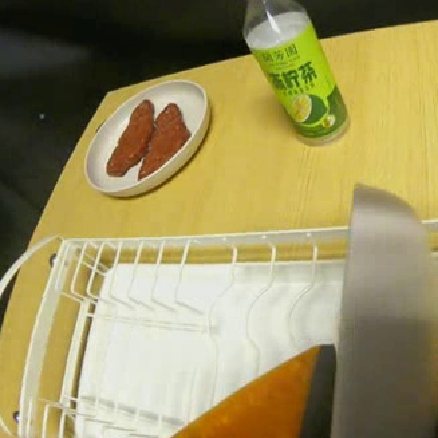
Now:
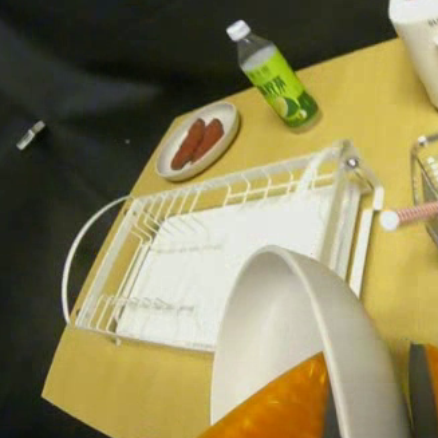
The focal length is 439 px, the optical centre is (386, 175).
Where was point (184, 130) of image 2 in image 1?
[124, 115]
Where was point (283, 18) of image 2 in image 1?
out of view
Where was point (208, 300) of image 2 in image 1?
hidden
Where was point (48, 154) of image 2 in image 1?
out of view
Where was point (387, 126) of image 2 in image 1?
out of view
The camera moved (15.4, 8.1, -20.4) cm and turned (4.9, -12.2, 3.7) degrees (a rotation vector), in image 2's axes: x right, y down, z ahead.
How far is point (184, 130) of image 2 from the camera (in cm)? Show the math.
In image 1: (124, 115)
Lens distortion: too large to triangulate
Depth by eye: about 78.9 cm
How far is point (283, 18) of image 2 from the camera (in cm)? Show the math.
In image 1: out of view, so can't triangulate
Depth by eye: about 76.4 cm
